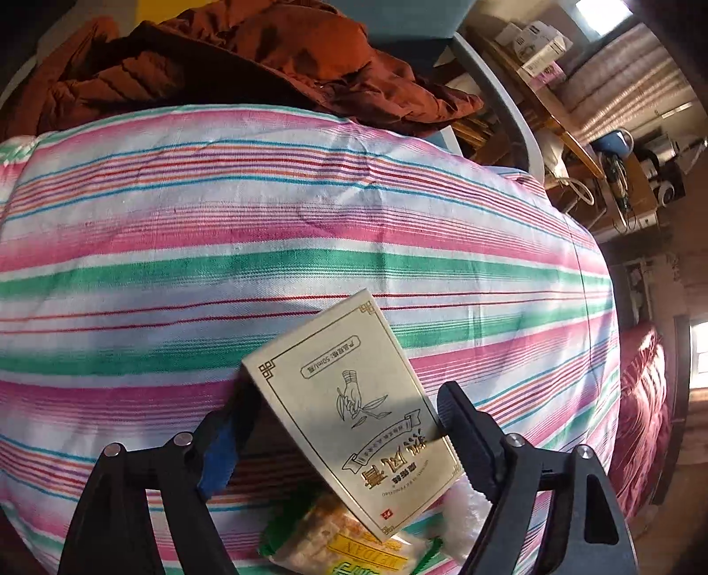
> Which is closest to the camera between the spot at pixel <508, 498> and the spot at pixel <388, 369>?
The spot at pixel <508, 498>.
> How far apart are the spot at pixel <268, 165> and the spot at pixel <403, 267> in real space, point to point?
104 mm.
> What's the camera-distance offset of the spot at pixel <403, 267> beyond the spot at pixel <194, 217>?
40 mm.
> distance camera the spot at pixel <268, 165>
143 mm.
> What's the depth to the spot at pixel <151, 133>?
117 mm.
